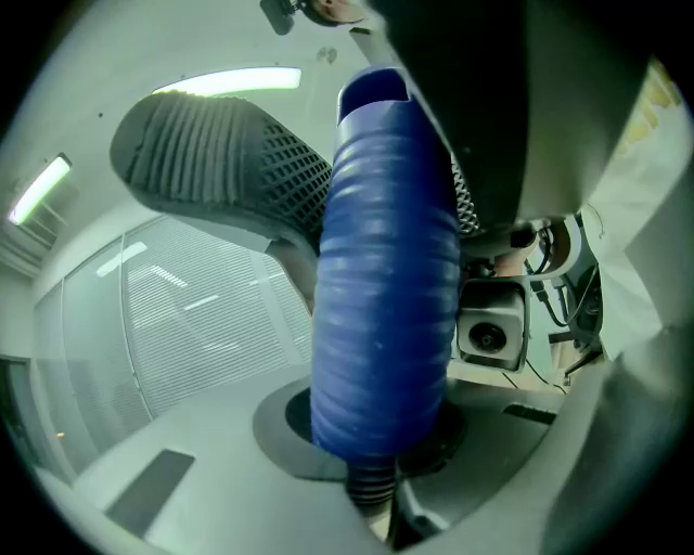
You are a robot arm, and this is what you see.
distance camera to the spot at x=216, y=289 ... 1.041 meters
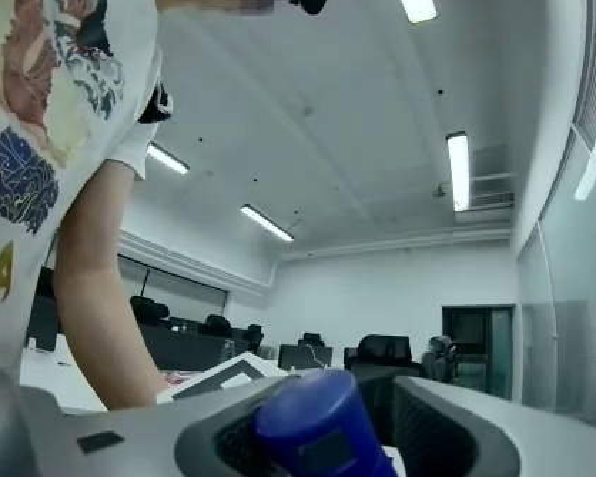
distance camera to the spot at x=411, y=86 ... 1.943 meters
